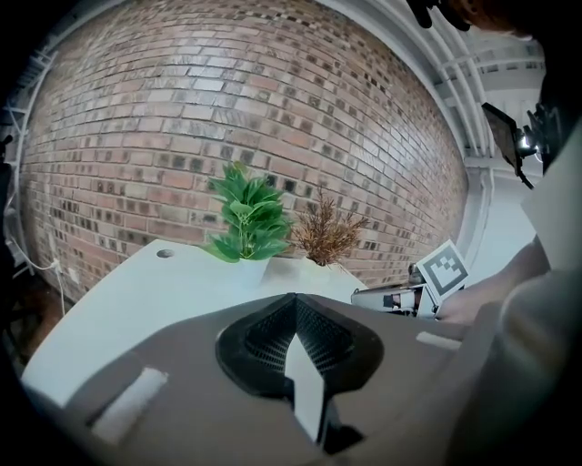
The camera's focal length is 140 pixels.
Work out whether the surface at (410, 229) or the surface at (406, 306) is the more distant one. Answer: That's the surface at (410, 229).
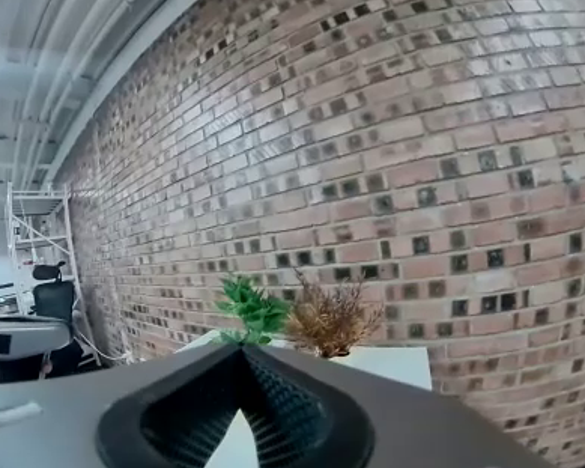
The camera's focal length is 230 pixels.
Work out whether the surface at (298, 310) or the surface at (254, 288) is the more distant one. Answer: That's the surface at (254, 288).
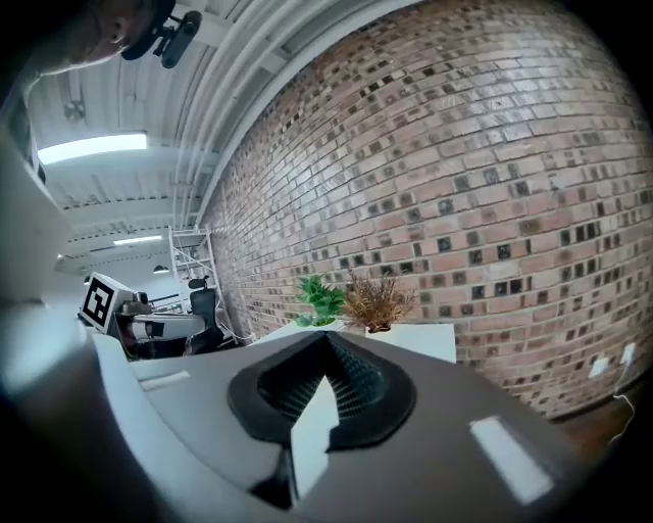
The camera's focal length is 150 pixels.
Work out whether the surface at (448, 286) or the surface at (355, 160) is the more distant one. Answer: That's the surface at (355, 160).
